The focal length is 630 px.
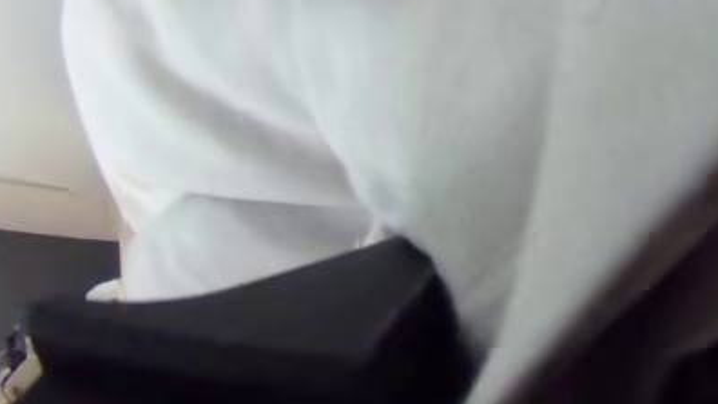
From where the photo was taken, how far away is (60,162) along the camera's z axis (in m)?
1.265

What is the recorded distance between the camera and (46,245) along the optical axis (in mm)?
1939

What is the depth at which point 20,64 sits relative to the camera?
33.98 inches

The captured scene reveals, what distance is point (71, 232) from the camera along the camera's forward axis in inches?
75.47
